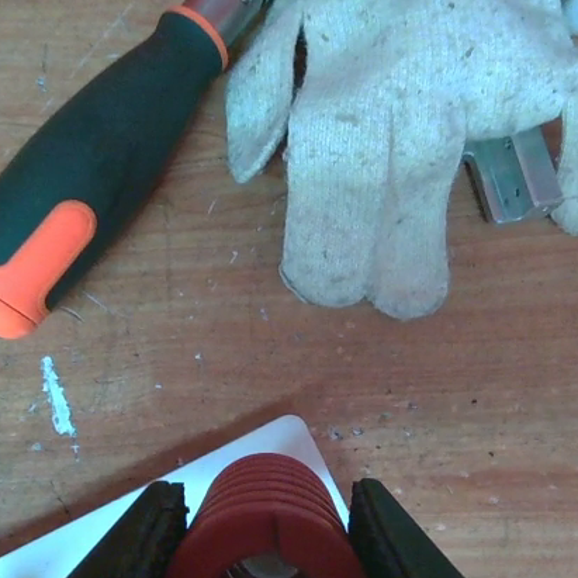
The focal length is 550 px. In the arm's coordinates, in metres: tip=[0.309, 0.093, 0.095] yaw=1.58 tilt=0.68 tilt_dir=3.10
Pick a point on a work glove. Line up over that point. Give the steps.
Work glove: pixel (424, 68)
Going straight down, the gripper lands at: (269, 506)
Offset right in the picture ≈ 0.045 m
Offset up in the picture ≈ 0.111 m
Picture right, in the arm's axes = (cos(yaw), sin(yaw)) = (cos(1.58), sin(1.58)) = (-0.009, 1.000)
Picture up, in the arm's axes = (-sin(yaw), cos(yaw)) = (-1.000, -0.009)
Move = offset right * picture right + offset up * picture up = 0.045 * (-0.009, 1.000) + 0.111 * (-1.000, -0.009) = (-0.111, 0.044) m
Goal = tip + move = (0.309, 0.093) + (-0.111, 0.044) = (0.198, 0.137) m
Distance to move = sqrt((-0.111)^2 + 0.044^2) = 0.119 m
Lined up to begin with (within 0.02 m)? 0.119 >= 0.02, so no
